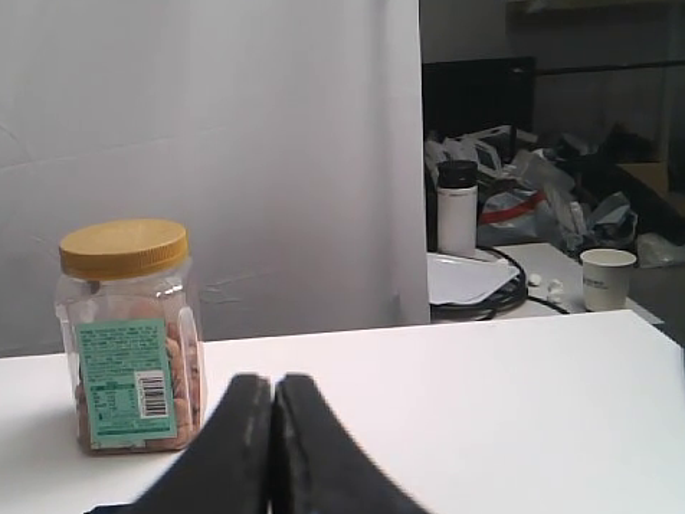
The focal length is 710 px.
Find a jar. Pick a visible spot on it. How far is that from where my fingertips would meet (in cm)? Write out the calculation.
Where the fingertips would meet: at (271, 462), depth ≈ 12.0 cm
Jar: at (127, 305), depth ≈ 51.8 cm
Forward = object depth − fingertip depth = 51.8 − 12.0 = 39.8 cm
Right of the fingertips ≈ -10.0 cm
Down from the fingertips ≈ -0.2 cm
Total distance = √(forward² + right² + down²) = √(39.8² + (-10.0)² + (-0.2)²) = 41.0 cm
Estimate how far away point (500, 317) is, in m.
1.28
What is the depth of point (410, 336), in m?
0.73
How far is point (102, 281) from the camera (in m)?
0.52
